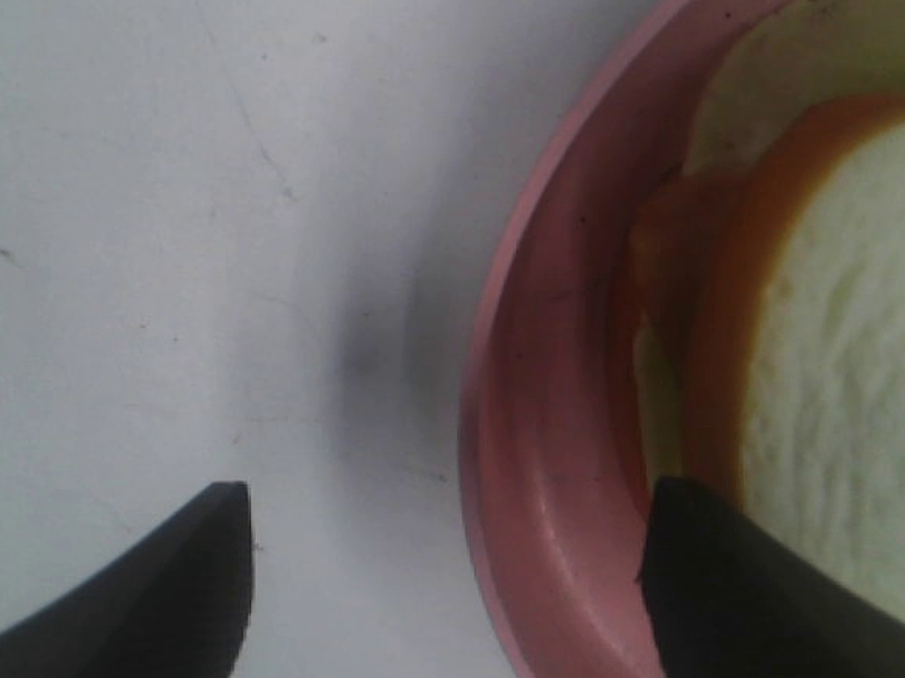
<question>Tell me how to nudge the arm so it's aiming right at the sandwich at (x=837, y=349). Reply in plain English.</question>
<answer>The offset is 6.0 cm right and 2.7 cm up.</answer>
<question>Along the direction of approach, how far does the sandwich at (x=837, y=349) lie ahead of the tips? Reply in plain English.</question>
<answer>The sandwich at (x=837, y=349): 0.9 cm.</answer>
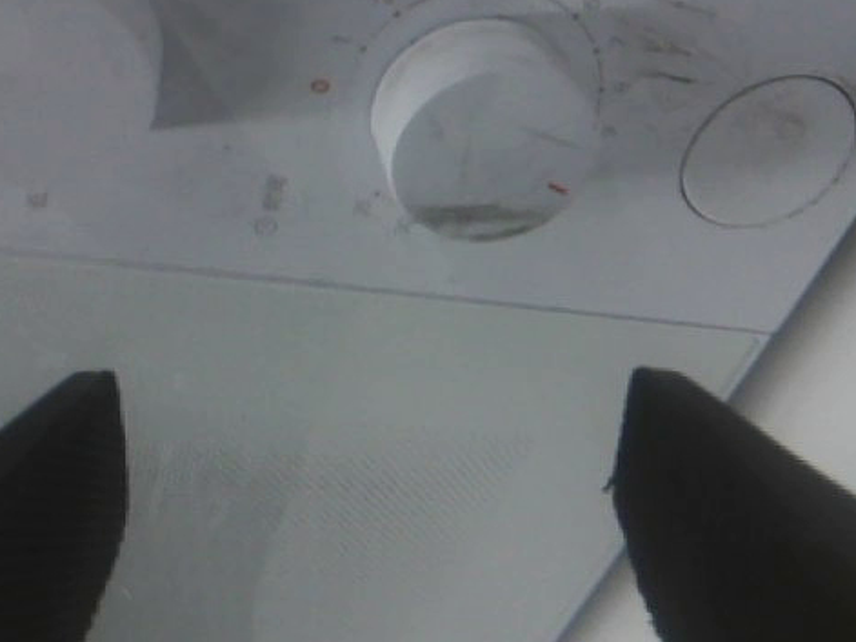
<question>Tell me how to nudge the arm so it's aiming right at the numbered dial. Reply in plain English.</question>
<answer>The offset is 2.0 cm right and 3.0 cm up.</answer>
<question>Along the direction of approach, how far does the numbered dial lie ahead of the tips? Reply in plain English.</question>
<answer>The numbered dial: 4.1 cm.</answer>
